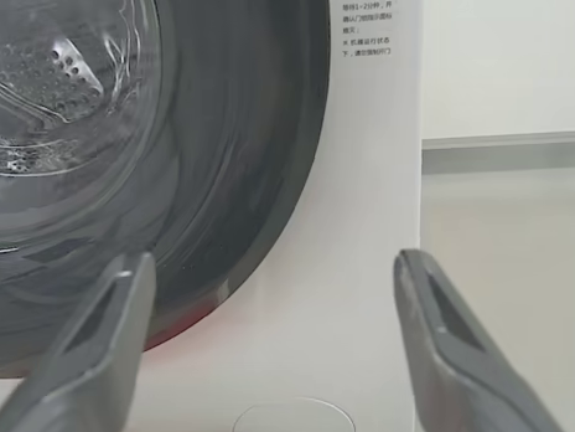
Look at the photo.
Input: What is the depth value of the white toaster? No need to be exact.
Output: not found
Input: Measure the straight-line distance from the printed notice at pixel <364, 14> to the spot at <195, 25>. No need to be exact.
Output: 0.10 meters
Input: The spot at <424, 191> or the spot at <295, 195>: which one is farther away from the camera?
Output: the spot at <424, 191>
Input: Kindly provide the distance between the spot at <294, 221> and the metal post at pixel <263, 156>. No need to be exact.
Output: not in frame
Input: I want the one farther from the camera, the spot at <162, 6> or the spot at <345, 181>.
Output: the spot at <345, 181>
